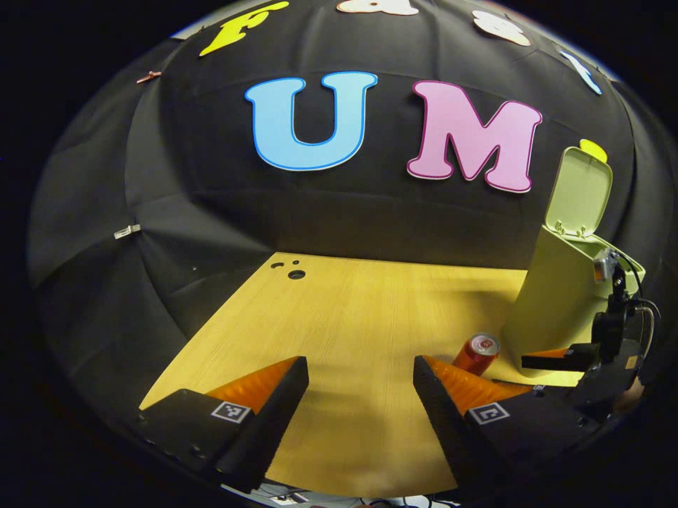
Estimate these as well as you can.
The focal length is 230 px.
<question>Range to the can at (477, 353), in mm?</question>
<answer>Roughly 258 mm.</answer>
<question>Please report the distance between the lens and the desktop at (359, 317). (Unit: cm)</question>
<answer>Roughly 49.3 cm.</answer>
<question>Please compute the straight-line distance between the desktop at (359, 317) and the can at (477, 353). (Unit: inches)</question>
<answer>Roughly 11.1 in.</answer>
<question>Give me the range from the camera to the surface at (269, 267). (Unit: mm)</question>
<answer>Roughly 711 mm.</answer>
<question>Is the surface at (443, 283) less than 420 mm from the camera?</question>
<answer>Nope.</answer>
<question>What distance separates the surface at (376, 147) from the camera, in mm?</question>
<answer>Roughly 483 mm.</answer>
